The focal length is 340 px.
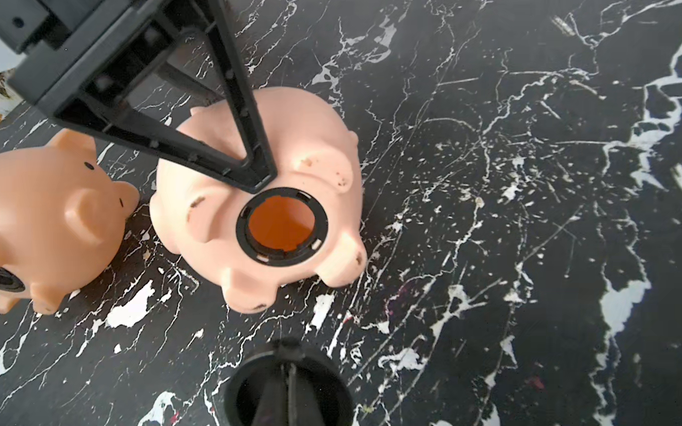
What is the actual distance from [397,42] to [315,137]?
20.7cm

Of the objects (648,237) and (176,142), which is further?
(648,237)

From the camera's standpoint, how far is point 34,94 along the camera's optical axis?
0.081m

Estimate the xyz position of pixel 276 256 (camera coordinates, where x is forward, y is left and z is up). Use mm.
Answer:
(159, 32, -19)

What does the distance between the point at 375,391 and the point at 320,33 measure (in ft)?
1.009

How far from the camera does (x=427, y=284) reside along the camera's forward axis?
0.658 ft

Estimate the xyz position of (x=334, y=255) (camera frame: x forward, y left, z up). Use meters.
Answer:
(0.164, 0.005, -0.018)

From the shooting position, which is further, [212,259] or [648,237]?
[648,237]

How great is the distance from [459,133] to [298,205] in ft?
0.478

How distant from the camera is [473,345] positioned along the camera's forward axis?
18.2 cm

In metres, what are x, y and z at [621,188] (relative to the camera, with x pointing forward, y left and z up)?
(0.207, -0.148, 0.014)

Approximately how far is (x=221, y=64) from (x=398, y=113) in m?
0.190

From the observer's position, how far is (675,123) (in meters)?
0.218

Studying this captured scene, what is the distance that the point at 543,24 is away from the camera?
0.279 metres

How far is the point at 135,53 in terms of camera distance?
85 mm

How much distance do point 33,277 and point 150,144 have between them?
17.5 cm

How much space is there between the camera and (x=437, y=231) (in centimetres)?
21.5

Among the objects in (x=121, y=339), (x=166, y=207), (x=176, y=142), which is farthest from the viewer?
(x=121, y=339)

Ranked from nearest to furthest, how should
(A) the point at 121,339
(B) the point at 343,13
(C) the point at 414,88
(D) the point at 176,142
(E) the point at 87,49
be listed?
(E) the point at 87,49 < (D) the point at 176,142 < (A) the point at 121,339 < (C) the point at 414,88 < (B) the point at 343,13

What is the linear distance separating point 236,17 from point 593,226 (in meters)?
0.413

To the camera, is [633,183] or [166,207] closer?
[166,207]

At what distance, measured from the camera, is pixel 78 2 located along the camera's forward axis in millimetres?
80

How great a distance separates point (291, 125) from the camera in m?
0.146
